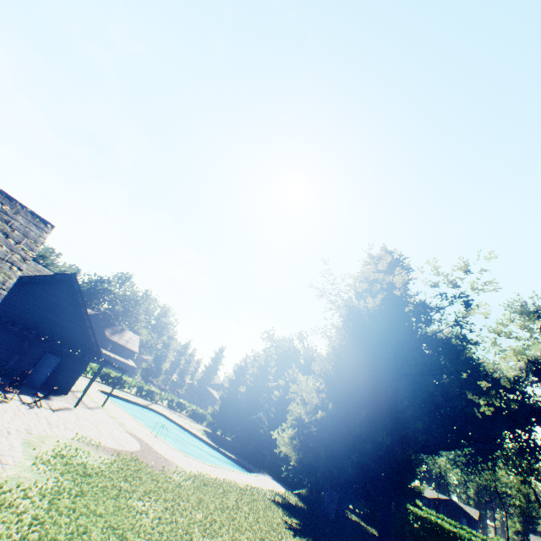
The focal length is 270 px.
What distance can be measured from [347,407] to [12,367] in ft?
80.1

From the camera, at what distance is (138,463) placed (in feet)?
43.1

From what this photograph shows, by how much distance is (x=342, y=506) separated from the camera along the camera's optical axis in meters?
22.5

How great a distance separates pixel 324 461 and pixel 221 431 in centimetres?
2821

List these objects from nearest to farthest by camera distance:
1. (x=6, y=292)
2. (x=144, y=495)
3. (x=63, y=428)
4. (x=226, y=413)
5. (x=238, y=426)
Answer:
(x=6, y=292) < (x=144, y=495) < (x=63, y=428) < (x=238, y=426) < (x=226, y=413)

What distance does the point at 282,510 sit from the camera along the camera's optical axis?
1641 centimetres

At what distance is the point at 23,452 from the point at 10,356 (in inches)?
502

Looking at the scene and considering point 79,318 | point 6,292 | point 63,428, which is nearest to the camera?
point 6,292

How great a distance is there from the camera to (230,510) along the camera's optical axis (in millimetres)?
12594

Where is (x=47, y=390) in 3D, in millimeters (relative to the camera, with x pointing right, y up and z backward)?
(-16263, -8733, -19750)

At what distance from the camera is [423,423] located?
37.3 metres

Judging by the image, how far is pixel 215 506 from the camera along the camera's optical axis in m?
12.1

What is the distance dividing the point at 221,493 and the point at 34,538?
35.2 ft

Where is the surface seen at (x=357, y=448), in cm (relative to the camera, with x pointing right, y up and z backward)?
(621, -1276, -1939)

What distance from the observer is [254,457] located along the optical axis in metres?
33.8

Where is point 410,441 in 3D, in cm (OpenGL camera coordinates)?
(1097, -1343, -2122)

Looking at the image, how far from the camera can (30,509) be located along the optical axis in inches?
267

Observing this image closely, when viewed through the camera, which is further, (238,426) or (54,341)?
(238,426)

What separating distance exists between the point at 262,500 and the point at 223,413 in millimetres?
25475

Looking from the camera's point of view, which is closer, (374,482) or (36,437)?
(36,437)

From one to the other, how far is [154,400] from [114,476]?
39431mm

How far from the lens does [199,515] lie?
10750mm
